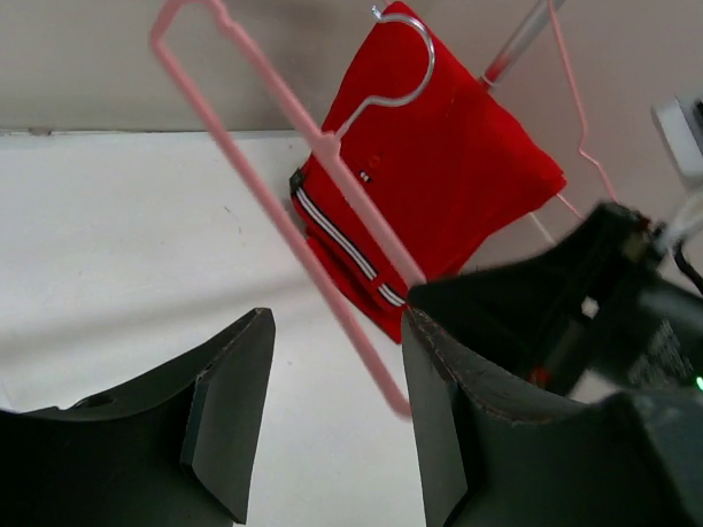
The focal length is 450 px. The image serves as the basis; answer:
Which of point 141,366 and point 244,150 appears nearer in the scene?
point 141,366

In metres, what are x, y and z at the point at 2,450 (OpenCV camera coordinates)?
(-0.032, 0.017, 0.041)

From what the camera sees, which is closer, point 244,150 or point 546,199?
point 546,199

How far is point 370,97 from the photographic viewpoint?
0.497 m

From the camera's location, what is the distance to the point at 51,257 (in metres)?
0.419

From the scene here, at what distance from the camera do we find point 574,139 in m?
0.555

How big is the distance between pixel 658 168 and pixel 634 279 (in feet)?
1.343

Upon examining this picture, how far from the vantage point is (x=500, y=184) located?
1.470ft

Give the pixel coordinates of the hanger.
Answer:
(278, 214)

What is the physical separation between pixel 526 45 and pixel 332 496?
0.490 meters

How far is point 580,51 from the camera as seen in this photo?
0.530 m

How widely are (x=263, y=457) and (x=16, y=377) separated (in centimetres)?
21.3

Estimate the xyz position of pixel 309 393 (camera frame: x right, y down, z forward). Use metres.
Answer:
(-0.044, 0.136, 0.468)

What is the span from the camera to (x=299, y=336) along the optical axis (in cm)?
50.1

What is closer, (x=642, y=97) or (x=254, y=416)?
(x=254, y=416)

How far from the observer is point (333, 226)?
21.80 inches

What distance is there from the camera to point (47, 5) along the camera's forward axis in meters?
0.421

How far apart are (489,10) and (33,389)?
2.178 feet
